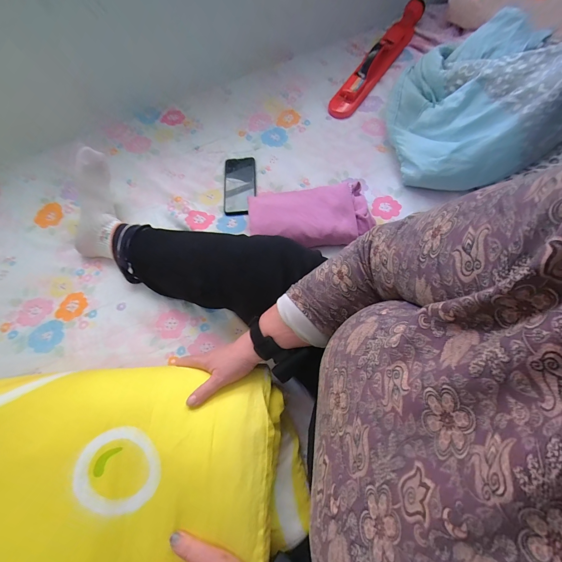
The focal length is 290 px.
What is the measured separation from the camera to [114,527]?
1.217 ft

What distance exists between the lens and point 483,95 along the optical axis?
570mm

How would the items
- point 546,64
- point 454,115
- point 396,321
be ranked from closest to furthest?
1. point 396,321
2. point 546,64
3. point 454,115

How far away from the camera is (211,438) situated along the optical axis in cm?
40.4

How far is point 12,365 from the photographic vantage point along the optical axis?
1.880ft

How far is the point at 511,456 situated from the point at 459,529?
0.055 metres

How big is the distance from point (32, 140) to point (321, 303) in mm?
879

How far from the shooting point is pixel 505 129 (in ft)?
1.770

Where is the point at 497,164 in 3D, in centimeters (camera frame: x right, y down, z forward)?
(43.8, -23.5, 58.4)

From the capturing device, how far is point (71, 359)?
0.572 metres

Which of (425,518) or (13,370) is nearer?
(425,518)

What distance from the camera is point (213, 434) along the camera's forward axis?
406 mm

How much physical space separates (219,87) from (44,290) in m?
0.717

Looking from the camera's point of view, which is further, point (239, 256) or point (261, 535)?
point (239, 256)

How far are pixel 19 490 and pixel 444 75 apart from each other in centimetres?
106.3

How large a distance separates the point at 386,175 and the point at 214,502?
28.22 inches

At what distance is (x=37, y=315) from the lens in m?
0.617

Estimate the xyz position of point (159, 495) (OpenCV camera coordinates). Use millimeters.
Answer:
(-163, 288, 387)

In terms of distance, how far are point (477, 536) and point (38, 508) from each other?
490 mm

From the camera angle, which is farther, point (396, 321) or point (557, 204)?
point (396, 321)

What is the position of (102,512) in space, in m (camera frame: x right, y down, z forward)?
(-0.230, 0.298, 0.372)

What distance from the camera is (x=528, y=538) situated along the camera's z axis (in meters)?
0.155

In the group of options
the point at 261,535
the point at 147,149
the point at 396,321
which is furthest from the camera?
the point at 147,149
